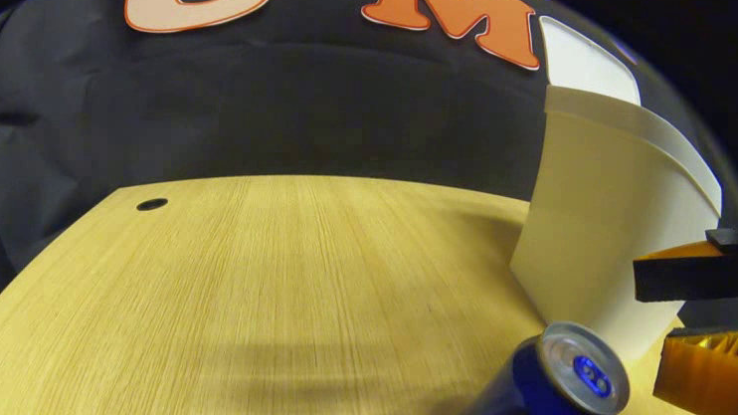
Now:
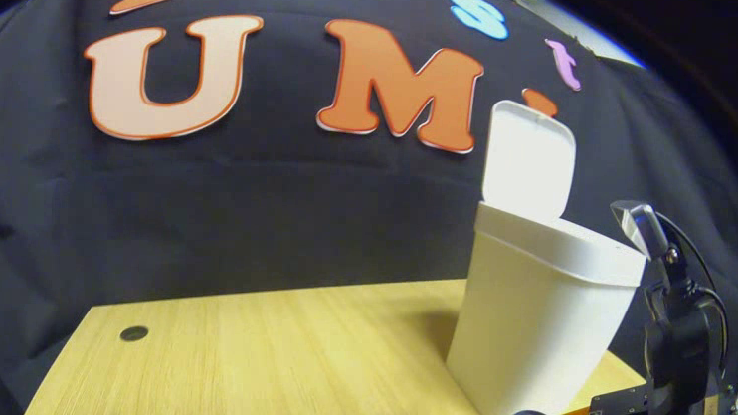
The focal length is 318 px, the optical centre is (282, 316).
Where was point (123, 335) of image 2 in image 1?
[140, 206]
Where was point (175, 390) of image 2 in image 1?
[175, 253]
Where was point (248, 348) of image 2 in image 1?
[272, 221]
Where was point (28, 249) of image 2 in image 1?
[54, 131]
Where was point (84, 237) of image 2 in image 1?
[112, 116]
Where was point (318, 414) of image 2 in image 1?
[342, 289]
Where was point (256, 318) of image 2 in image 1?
[289, 199]
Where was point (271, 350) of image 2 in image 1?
[298, 225]
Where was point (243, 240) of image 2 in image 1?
[282, 118]
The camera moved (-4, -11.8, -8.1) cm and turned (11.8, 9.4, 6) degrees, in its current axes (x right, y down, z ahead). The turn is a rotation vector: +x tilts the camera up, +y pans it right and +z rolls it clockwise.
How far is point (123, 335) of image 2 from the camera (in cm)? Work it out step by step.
Same point in image 1: (140, 206)
Lens distortion: too large to triangulate
Estimated depth ~ 54.4 cm
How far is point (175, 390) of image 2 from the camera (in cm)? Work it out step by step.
Same point in image 1: (175, 253)
Lens distortion: too large to triangulate
Estimated depth ~ 43.1 cm
